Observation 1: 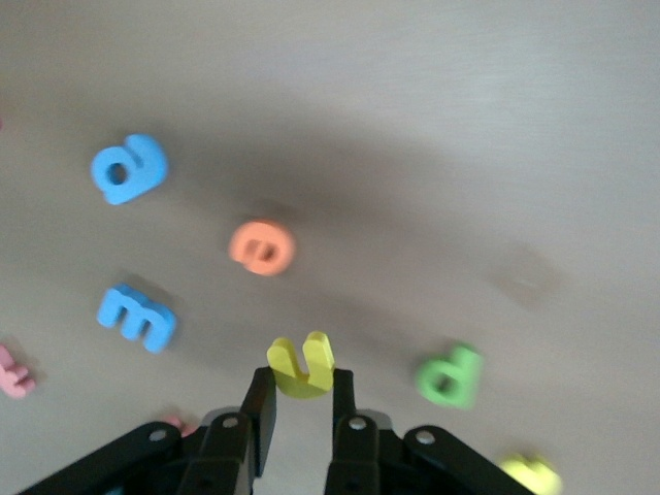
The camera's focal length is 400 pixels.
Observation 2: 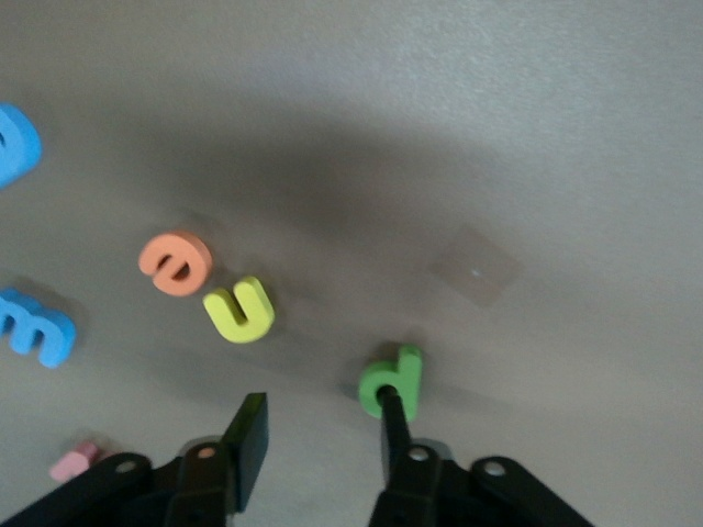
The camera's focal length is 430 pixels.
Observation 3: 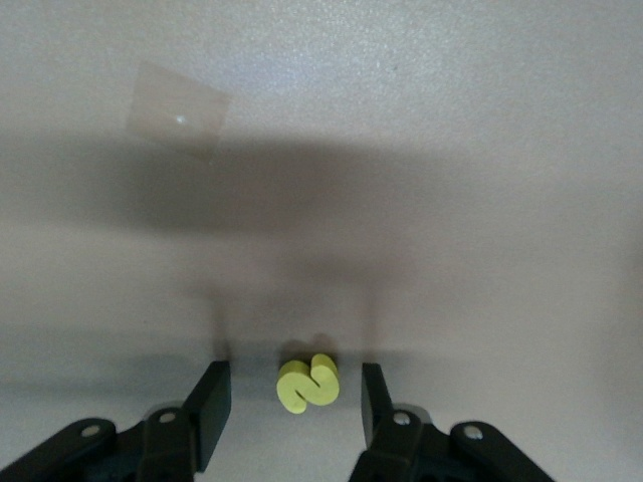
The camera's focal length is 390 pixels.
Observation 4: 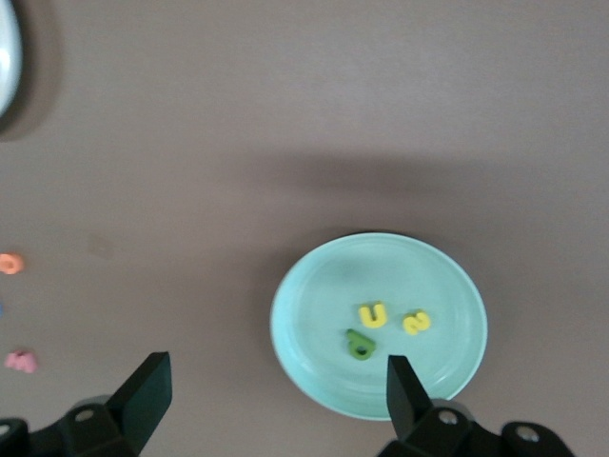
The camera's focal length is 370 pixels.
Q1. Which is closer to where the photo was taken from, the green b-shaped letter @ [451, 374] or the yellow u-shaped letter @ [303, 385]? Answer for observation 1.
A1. The yellow u-shaped letter.

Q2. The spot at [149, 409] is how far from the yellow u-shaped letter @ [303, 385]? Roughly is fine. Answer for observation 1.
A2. 13 centimeters.

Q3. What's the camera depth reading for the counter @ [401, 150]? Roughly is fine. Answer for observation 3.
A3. 13 centimeters.

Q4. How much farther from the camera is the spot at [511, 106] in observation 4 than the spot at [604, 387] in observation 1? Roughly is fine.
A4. 10 centimeters.

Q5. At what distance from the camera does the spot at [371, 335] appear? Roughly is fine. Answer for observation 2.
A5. 18 centimeters.

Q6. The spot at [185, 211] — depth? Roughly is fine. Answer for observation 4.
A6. 37 centimeters.

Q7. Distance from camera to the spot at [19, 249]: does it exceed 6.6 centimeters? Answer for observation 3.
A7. Yes.

